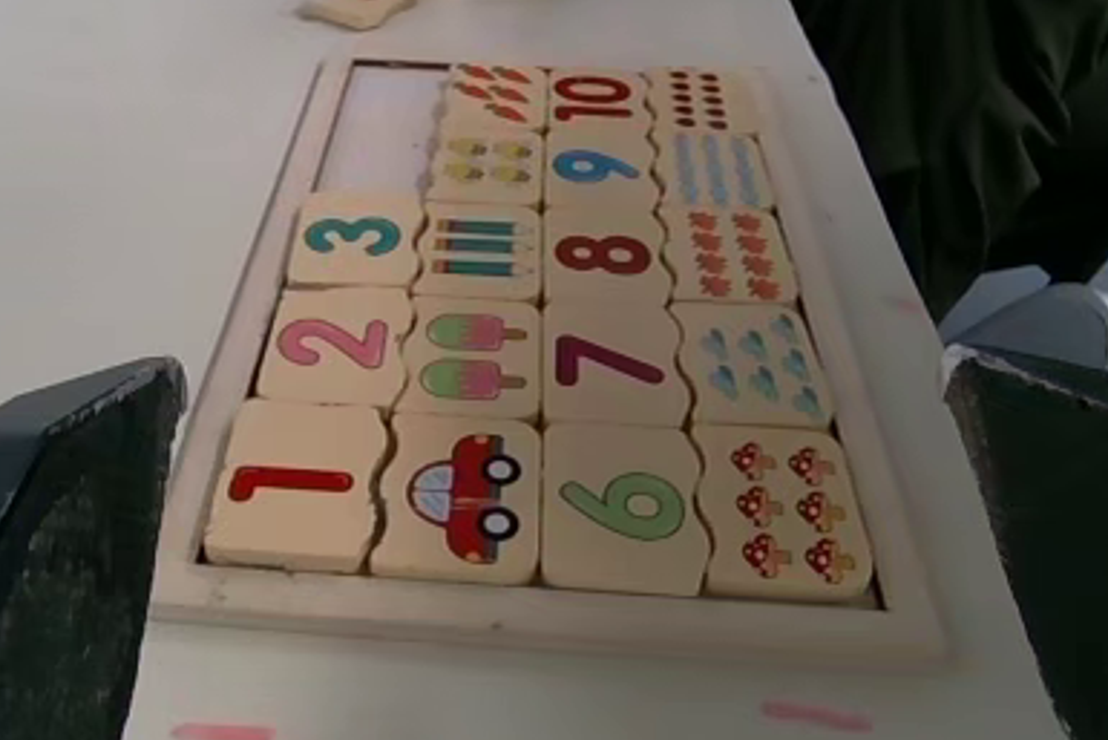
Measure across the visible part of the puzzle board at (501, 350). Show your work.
Actual span ≈ 13.1 cm
Endpoints: (220, 338), (858, 367)
Span in pixels = √((858 - 220)² + (367 - 338)²) = 639 px
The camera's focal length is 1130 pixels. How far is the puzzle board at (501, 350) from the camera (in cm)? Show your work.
Depth = focal length · actual span / span in pixels = 1130 · 13.1 / 639 = 23.2 cm
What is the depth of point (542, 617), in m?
0.180
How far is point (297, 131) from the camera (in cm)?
30.7
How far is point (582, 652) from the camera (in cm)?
17.7
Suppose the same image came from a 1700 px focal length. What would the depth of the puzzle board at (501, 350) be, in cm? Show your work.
Depth = focal length · actual span / span in pixels = 1700 · 13.1 / 639 = 34.9 cm
